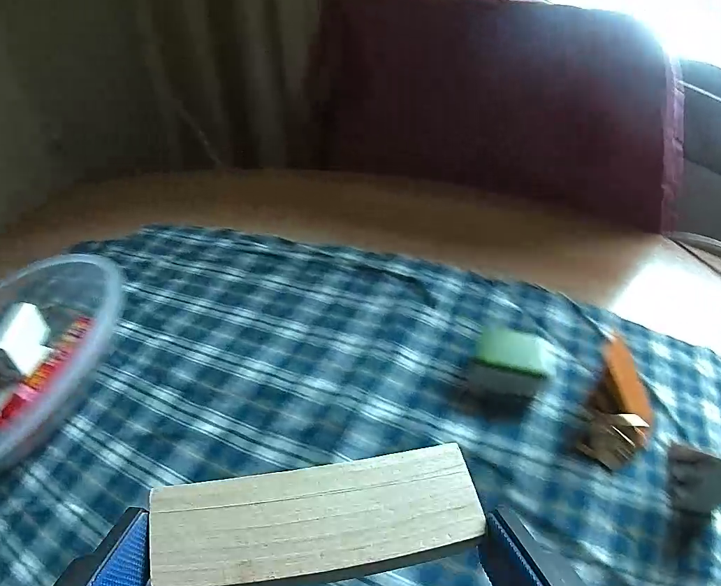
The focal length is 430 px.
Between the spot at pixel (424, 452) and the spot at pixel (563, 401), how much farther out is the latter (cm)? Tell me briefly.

Depth difference is 8.8 centimetres.

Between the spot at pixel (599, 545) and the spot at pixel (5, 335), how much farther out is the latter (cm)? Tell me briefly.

Depth difference is 6.2 centimetres.

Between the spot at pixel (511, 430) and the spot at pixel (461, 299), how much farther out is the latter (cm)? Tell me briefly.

Depth difference is 8.3 centimetres.

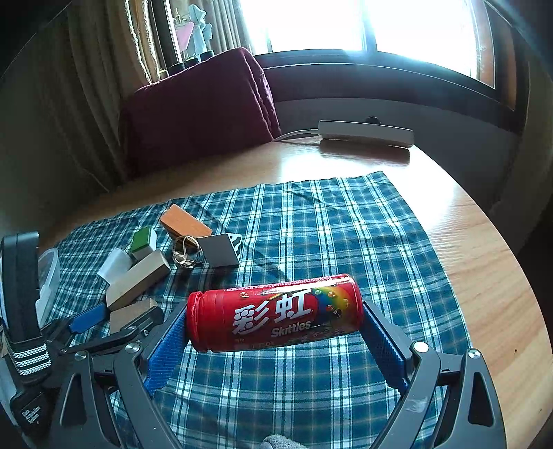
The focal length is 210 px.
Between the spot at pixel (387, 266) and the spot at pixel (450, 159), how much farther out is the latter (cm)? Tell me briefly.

Depth difference is 37.6 centimetres.

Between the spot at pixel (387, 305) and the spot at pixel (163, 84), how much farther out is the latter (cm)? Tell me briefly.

Depth difference is 21.8 centimetres.

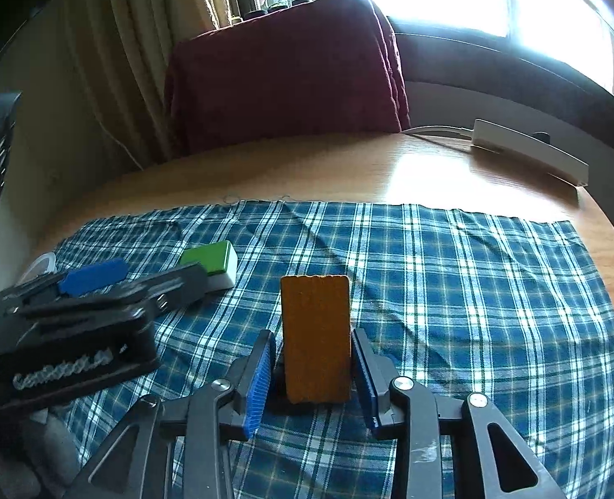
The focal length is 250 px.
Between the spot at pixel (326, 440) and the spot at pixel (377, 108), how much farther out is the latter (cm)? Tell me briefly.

Depth difference is 22.7 centimetres.

